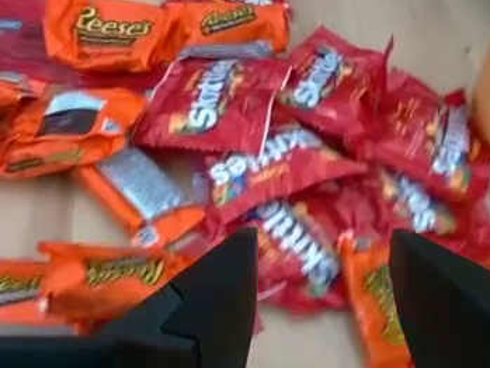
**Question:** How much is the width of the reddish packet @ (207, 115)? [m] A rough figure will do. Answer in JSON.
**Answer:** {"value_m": 0.07}

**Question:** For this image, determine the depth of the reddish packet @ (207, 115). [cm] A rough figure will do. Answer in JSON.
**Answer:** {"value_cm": 23}

